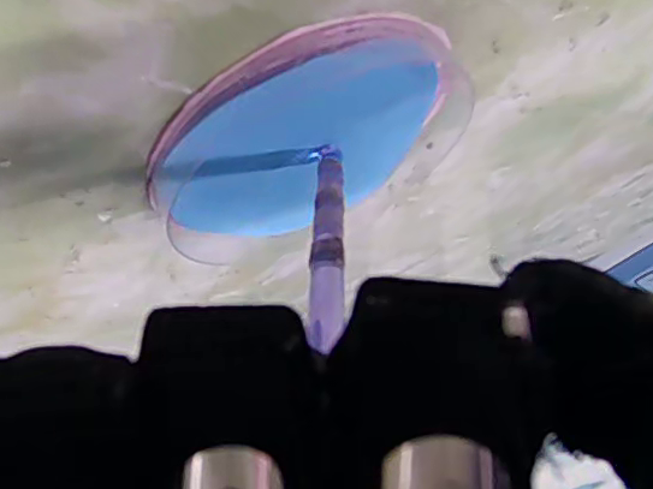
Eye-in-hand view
- Please report the distance between the lens and the spot at x=298, y=237.
- 24.5cm
- What distance separates the spot at x=292, y=213 from the spot at x=298, y=237?
- 3.1cm
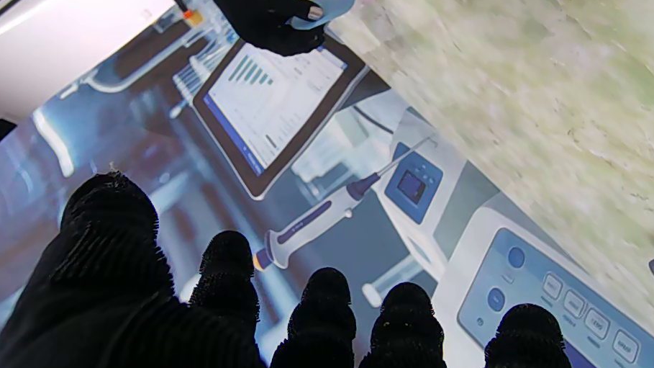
- Please report the distance between the lens and the spot at x=493, y=189.
- 68.3cm
- What distance separates the spot at x=493, y=189 from the spot at x=39, y=67?
- 356.6cm
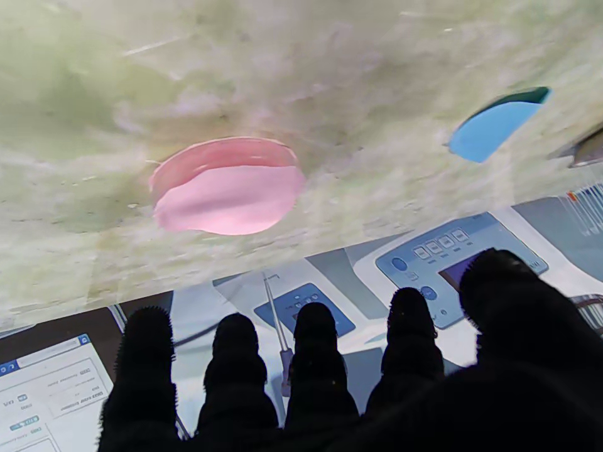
- Please report the distance between the lens and the spot at x=330, y=167.
- 24.7cm
- What distance separates the spot at x=330, y=167 from the spot at x=327, y=235?
- 19.8cm
